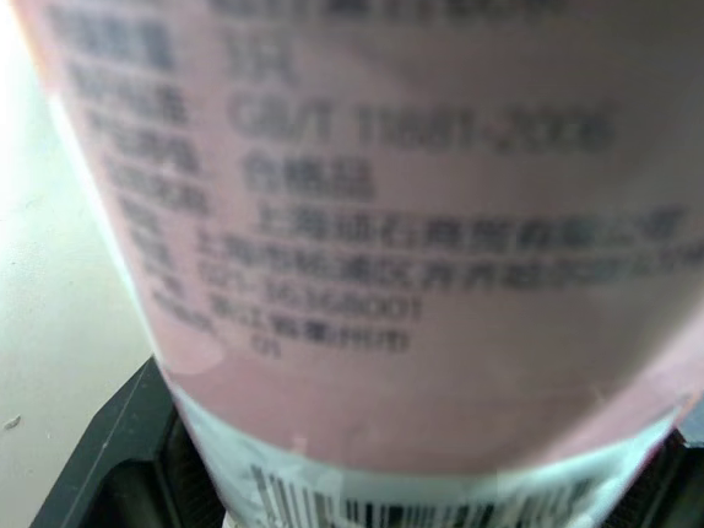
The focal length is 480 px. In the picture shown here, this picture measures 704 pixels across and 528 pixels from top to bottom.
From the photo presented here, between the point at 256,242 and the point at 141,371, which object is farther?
the point at 141,371

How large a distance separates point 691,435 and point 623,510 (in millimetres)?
15

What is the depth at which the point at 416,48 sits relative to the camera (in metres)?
0.036

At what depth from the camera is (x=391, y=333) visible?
47mm

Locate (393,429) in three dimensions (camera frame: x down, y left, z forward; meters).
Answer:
(0.018, -0.004, 0.052)

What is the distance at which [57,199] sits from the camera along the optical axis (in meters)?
0.136

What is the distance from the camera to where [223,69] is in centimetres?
3.9

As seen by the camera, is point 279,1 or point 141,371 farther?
point 141,371

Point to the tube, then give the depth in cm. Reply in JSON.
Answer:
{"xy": [396, 213], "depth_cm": 4.1}

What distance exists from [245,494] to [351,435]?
0.018m

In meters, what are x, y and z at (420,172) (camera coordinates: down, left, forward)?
(-0.008, -0.006, 0.040)

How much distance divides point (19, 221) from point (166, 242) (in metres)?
0.111

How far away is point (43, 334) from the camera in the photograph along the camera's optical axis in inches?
4.81

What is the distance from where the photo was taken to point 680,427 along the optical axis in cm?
6.0

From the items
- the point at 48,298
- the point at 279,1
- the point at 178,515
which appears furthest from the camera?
the point at 48,298

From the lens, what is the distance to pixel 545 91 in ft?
0.119

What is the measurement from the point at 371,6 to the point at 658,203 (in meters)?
0.029

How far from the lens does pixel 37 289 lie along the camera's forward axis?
127 millimetres
